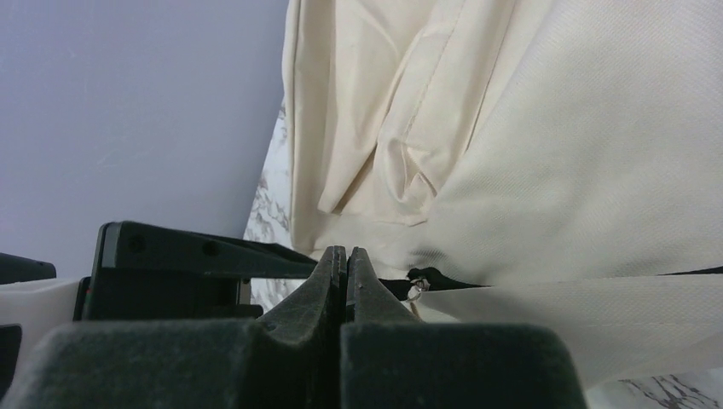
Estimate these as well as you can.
The surface at column 246, row 221 or the surface at column 182, row 93, which one's closer? Reply in plain English.
Answer:
Of the surface at column 246, row 221 and the surface at column 182, row 93, the one nearer the lens is the surface at column 182, row 93.
Can you measure the surface at column 321, row 92 to the surface at column 182, row 93? Reply in plain English.
Answer:
As the crow flies, the surface at column 321, row 92 to the surface at column 182, row 93 is 33.8 cm.
is the surface at column 321, row 92 nearer to camera compared to the surface at column 505, row 65
Answer:
no
Who is nearer to the camera, the surface at column 154, row 19 or the surface at column 159, row 250? Reply in plain English.
Answer:
In the depth comparison of the surface at column 154, row 19 and the surface at column 159, row 250, the closer one is the surface at column 159, row 250.
Does the gap between the lens and the surface at column 183, row 172 exceed 40 cm?
Answer:
yes
Distance from the surface at column 154, row 19 to the surface at column 183, row 172? Reply in plain English.
Answer:
The estimated distance from the surface at column 154, row 19 to the surface at column 183, row 172 is 22.0 cm.
Estimate the true distance between the surface at column 159, row 250 and the surface at column 505, row 65. Reply in plain English.
Answer:
Going straight from the surface at column 159, row 250 to the surface at column 505, row 65 covers 20.6 cm.
